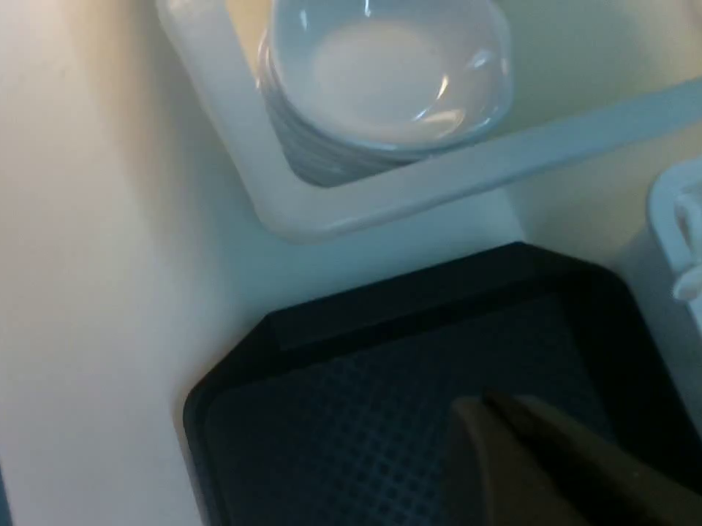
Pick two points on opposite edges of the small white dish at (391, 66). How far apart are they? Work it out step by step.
True span ≈ 12.3 cm
Opposite edges: (276, 75), (510, 75)
Span in the image = 510 − 276 = 234 px
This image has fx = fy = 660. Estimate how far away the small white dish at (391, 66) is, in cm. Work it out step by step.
Depth = focal length × true span ÷ span in the image = 660 × 12.3 ÷ 234 = 34.7 cm
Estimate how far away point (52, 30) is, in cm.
49.7
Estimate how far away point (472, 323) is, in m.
0.440
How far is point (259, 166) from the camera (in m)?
0.308
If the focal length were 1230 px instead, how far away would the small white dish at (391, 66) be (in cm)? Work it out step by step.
Depth = focal length × true span ÷ span in the image = 1230 × 12.3 ÷ 234 = 64.7 cm
